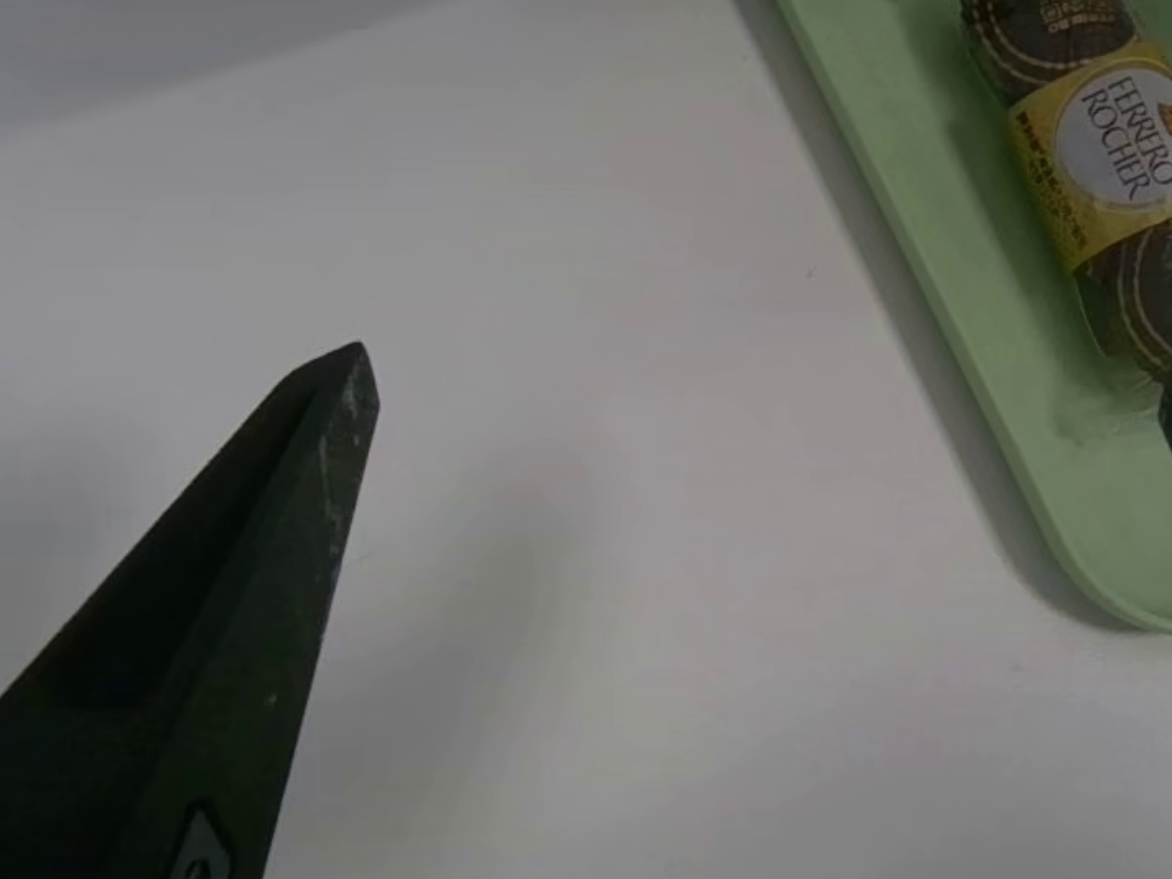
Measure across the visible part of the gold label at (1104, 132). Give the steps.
Actual span ≈ 4.2 cm
Edge pixels: (1075, 72), (1150, 228)
Span in the image = √((1150 - 1075)² + (228 - 72)²) = 173 px
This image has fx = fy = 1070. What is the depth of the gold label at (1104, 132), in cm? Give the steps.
Distance = focal length · actual span / span in the image = 1070 · 4.2 / 173 = 26.0 cm
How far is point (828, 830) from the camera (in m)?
0.231
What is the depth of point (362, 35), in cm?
27.0
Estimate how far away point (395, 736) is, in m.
0.228
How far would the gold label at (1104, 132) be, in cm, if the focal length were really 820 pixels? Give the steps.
Distance = focal length · actual span / span in the image = 820 · 4.2 / 173 = 19.9 cm
